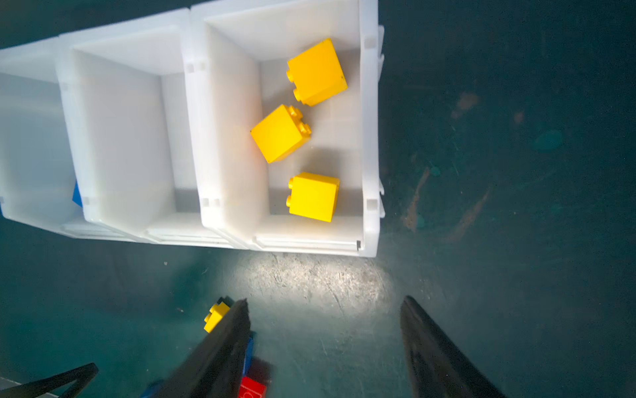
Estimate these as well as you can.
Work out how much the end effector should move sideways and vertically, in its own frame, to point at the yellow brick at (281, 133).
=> It's 2.9 centimetres to the left and 3.9 centimetres up in the gripper's frame.
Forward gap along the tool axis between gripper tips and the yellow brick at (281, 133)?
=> Estimated 12.7 centimetres.
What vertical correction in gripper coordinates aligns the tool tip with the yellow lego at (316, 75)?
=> The TCP, moving up or down in the gripper's own frame to center on the yellow lego at (316, 75), needs to go 8.1 centimetres up.
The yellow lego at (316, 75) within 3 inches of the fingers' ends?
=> Nope
